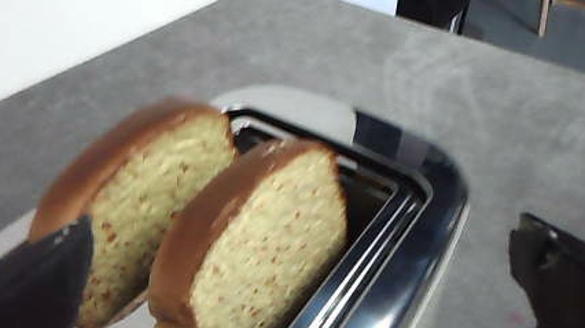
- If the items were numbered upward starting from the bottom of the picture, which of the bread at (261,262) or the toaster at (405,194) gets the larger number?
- The toaster.
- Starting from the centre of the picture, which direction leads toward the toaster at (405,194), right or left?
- Right.
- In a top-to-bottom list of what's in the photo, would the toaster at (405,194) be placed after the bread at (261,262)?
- No.
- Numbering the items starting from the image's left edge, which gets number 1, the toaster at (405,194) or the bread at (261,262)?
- The bread.
